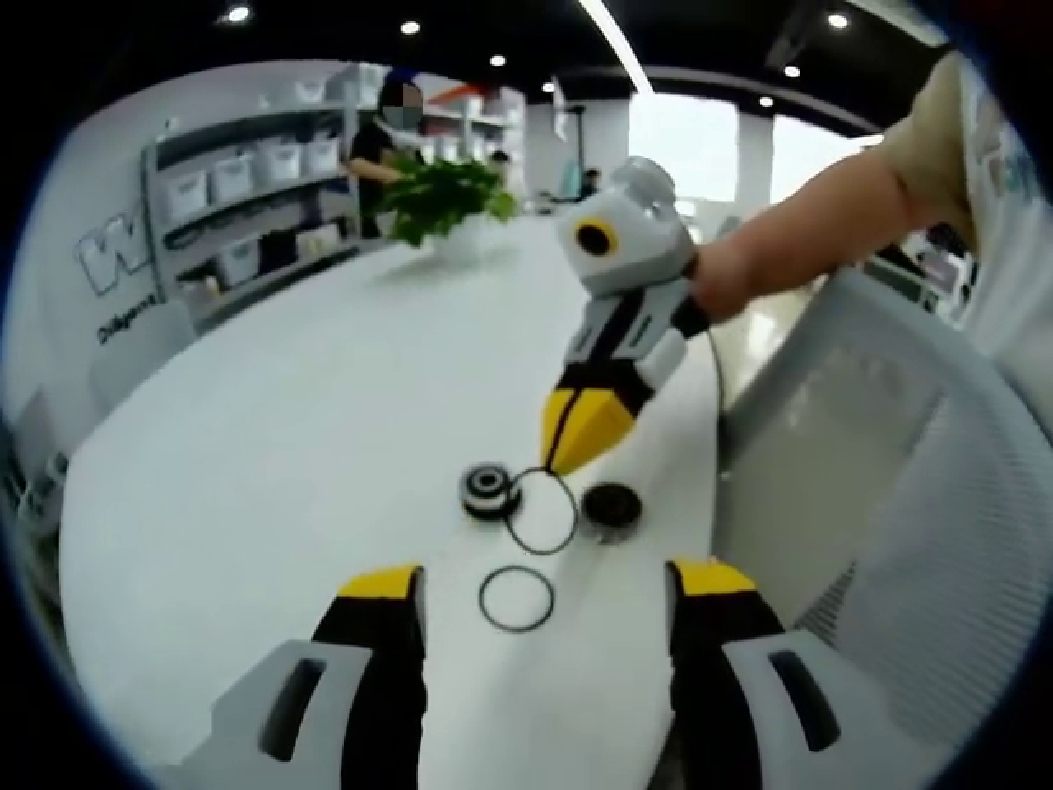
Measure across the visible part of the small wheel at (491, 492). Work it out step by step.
Real size ~ 3.9 cm
Edges: (491, 464), (491, 520)
Size in pixels = 520 - 464 = 56 px
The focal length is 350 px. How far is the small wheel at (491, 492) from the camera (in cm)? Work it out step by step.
Depth = focal length * real size / size in pixels = 350 * 3.9 / 56 = 24.4 cm
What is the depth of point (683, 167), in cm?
398.6
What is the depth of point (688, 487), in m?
0.244
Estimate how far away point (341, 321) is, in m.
0.561
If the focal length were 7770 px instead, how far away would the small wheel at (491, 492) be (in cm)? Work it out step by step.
Depth = focal length * real size / size in pixels = 7770 * 3.9 / 56 = 541.1 cm
